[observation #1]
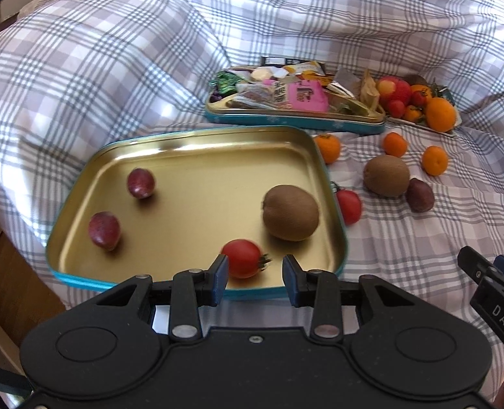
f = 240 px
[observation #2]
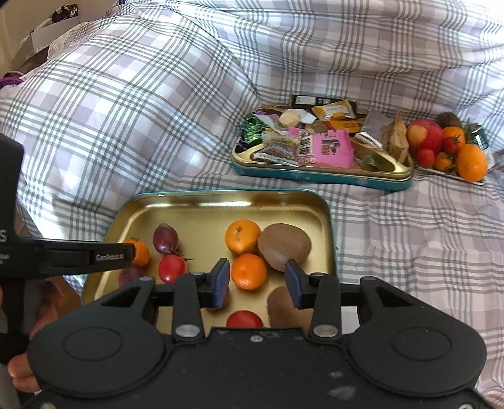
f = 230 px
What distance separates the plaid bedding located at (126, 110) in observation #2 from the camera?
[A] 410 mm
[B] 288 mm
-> B
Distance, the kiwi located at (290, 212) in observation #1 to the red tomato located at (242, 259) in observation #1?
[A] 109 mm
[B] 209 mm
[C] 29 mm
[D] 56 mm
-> D
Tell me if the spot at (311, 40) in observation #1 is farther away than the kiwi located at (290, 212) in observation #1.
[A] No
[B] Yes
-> B
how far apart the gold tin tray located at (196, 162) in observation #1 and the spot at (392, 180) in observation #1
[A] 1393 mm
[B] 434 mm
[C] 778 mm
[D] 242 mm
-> D
